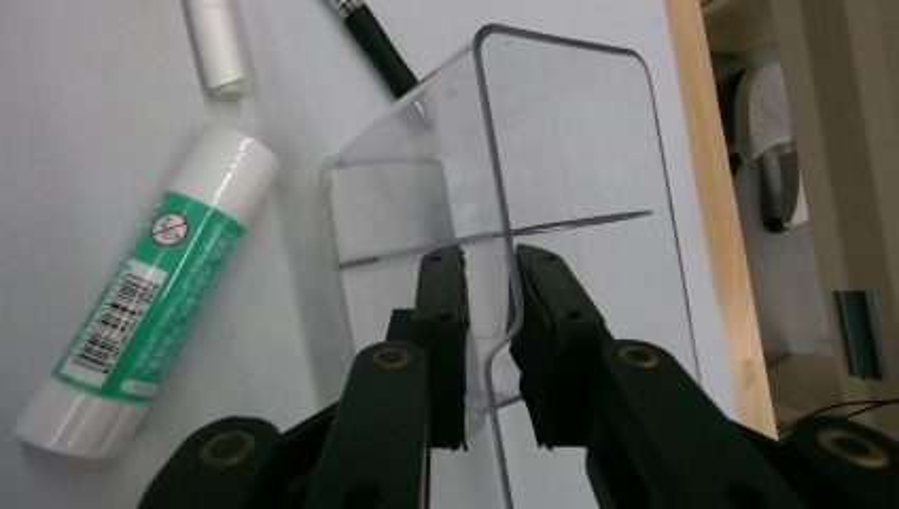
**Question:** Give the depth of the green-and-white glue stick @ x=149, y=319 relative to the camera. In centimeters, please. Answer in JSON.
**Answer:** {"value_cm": 12.3}

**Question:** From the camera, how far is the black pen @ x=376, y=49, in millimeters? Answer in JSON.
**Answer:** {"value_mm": 188}

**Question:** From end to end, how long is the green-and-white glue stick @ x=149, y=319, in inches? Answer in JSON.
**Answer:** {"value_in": 3.8}

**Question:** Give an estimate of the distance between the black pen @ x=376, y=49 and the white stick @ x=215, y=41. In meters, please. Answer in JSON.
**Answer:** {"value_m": 0.060}

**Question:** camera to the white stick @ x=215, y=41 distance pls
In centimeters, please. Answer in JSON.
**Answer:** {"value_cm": 15.5}

